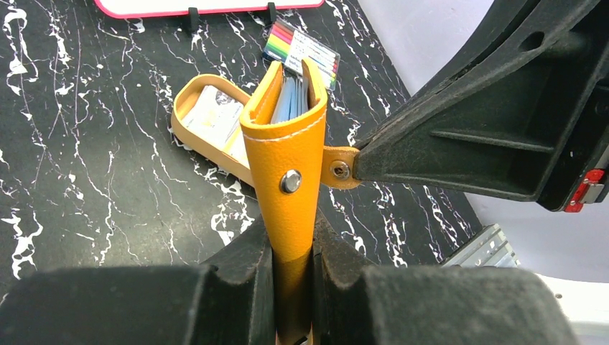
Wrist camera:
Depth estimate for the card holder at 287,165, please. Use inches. 3.0 in
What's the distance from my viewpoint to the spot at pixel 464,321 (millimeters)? 30 mm
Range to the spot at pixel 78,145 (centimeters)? 34.5 cm
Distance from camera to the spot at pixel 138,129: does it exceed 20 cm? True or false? true
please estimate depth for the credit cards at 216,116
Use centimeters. 41.5 cm
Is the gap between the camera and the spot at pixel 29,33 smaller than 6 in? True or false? false
